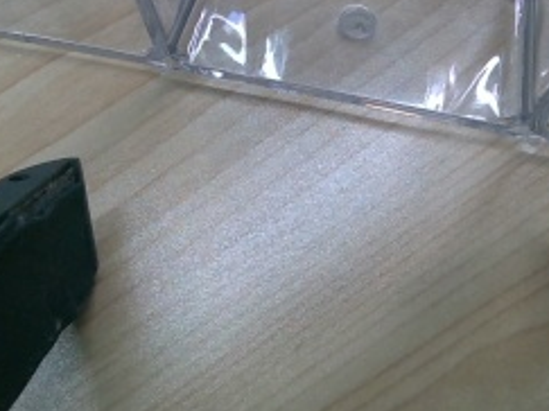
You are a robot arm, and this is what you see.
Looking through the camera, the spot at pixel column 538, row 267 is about 0.094 m away.
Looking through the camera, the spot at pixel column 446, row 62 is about 0.111 m away.
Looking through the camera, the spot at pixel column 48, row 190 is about 0.074 m away.
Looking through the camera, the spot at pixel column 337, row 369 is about 0.089 m away.
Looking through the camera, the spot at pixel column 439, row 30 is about 0.115 m away.
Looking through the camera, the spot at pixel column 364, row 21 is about 0.116 m away.
